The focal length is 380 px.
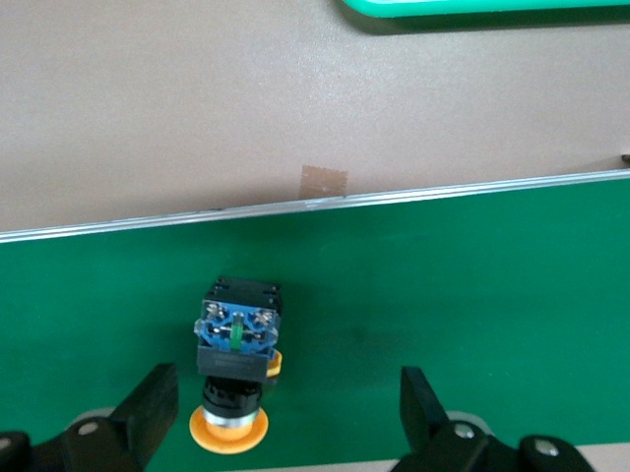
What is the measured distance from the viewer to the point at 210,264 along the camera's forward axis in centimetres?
18.8

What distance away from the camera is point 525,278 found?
0.616 feet

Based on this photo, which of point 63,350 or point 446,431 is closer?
point 446,431

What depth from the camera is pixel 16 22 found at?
0.734 feet

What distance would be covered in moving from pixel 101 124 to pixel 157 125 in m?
0.035

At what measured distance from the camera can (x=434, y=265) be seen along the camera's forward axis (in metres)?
0.187

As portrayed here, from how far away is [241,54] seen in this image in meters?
0.227

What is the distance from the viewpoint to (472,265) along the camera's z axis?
0.612ft

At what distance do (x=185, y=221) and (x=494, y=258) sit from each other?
15.1 centimetres

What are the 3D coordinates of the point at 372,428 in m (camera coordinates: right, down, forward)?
(0.031, 0.106, 0.210)

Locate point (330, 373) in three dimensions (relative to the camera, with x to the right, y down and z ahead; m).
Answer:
(0.007, 0.072, 0.202)

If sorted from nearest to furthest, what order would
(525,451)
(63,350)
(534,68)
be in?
(525,451), (63,350), (534,68)

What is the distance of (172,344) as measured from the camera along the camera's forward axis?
7.86 inches

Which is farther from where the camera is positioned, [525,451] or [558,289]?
[558,289]

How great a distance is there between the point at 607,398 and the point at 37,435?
1.037 feet

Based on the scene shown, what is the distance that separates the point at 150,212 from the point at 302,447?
0.572ft

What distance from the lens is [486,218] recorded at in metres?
0.181
